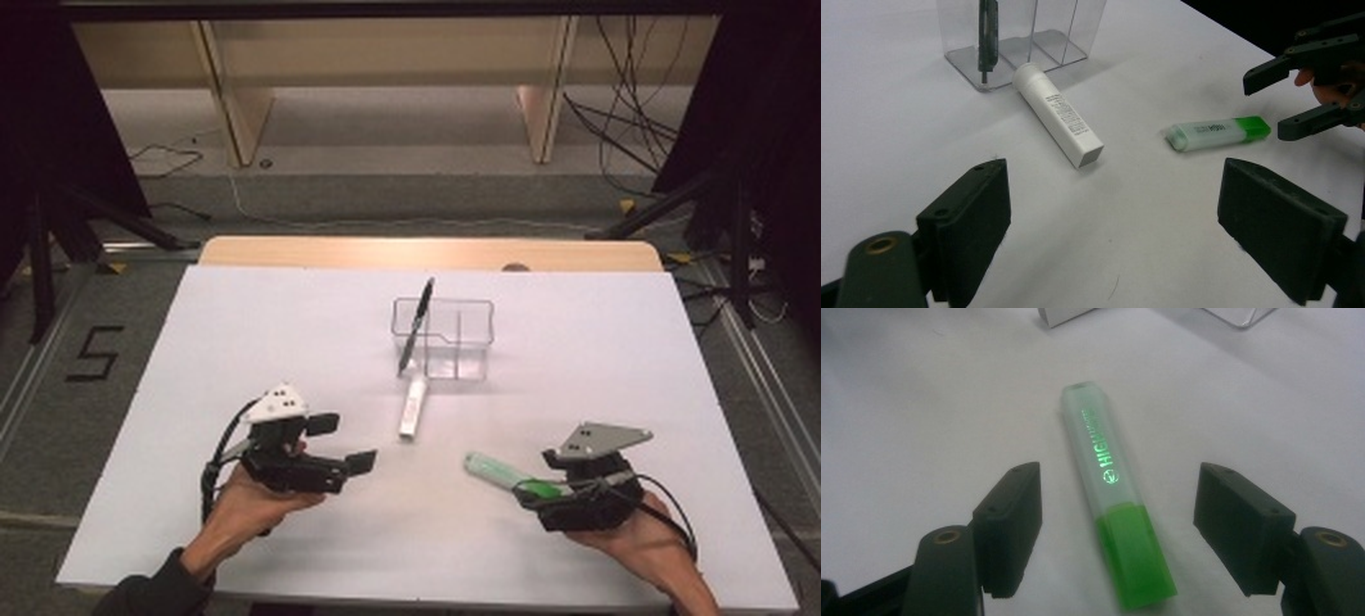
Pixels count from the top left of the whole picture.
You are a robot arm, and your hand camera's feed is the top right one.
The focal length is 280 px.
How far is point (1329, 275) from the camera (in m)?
0.06
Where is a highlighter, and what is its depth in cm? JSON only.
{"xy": [1215, 132], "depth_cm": 24.3}
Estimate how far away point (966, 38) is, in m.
0.19
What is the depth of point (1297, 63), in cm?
24.8
